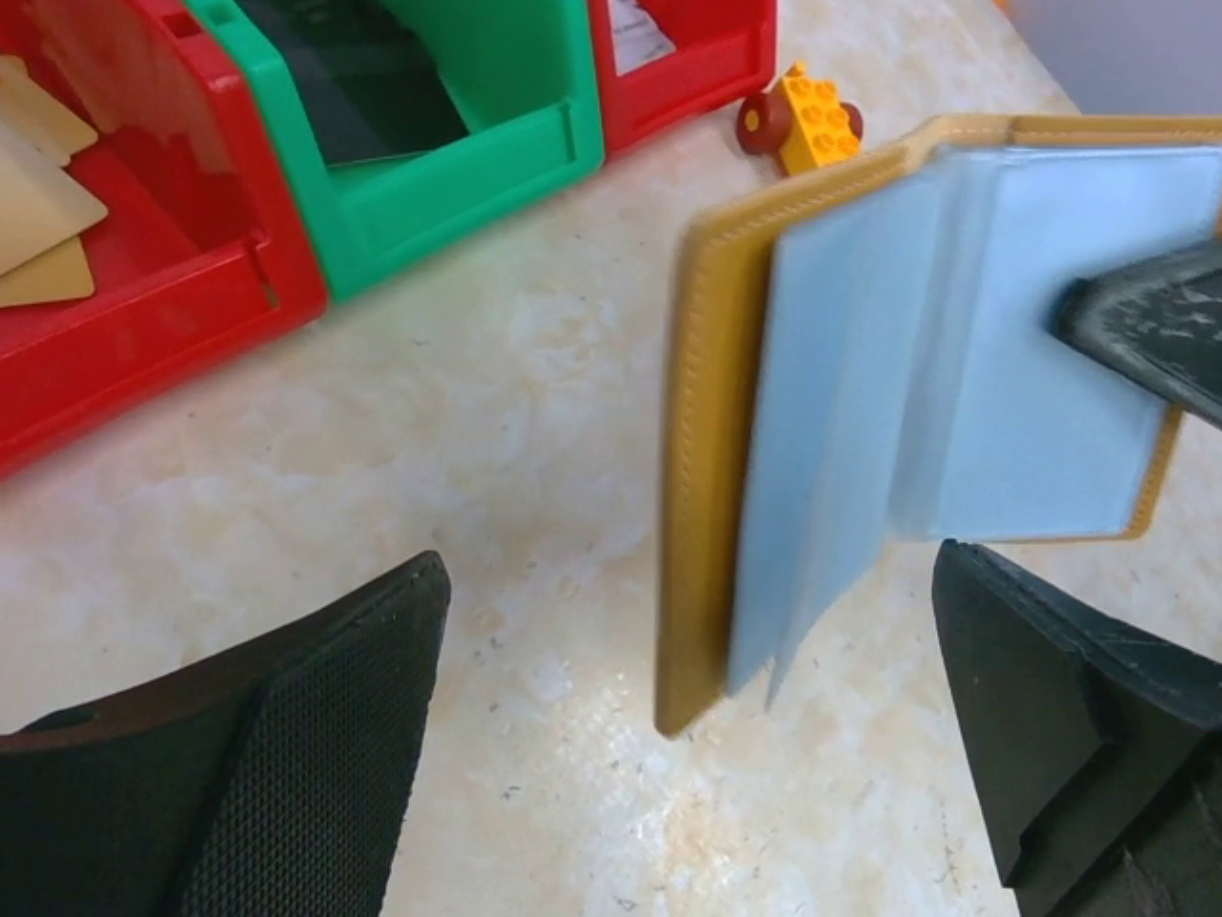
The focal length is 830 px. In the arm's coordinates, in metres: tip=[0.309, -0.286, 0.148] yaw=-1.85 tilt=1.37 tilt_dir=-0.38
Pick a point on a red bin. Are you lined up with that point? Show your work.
Red bin: at (109, 363)
Where the gripper would land if it went straight down: (703, 565)
Error right in the image: about -0.119 m
Error up in the image: about 0.060 m
Image right, in the arm's axes = (cos(yaw), sin(yaw)) = (cos(-1.85), sin(-1.85)) = (-0.276, -0.961)
Image up, in the arm's axes = (-sin(yaw), cos(yaw)) = (0.961, -0.276)
Move = error right * image right + error up * image up = -0.119 * (-0.276, -0.961) + 0.060 * (0.961, -0.276) = (0.091, 0.098) m
Goal = tip + move = (0.309, -0.286) + (0.091, 0.098) = (0.400, -0.188) m
Length of the move = sqrt(0.091^2 + 0.098^2) = 0.134 m
Lined up (within 0.02 m)? 0.134 >= 0.02, so no
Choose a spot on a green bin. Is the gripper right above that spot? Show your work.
Green bin: at (453, 201)
Where the gripper would land if it went straight down: (703, 565)
Error right in the image: about -0.047 m
Error up in the image: about 0.143 m
Image right, in the arm's axes = (cos(yaw), sin(yaw)) = (cos(-1.85), sin(-1.85)) = (-0.276, -0.961)
Image up, in the arm's axes = (-sin(yaw), cos(yaw)) = (0.961, -0.276)
Move = error right * image right + error up * image up = -0.047 * (-0.276, -0.961) + 0.143 * (0.961, -0.276) = (0.150, 0.006) m
Goal = tip + move = (0.309, -0.286) + (0.150, 0.006) = (0.459, -0.280) m
Length of the move = sqrt(0.150^2 + 0.006^2) = 0.150 m
Lined up (within 0.02 m)? 0.150 >= 0.02, so no
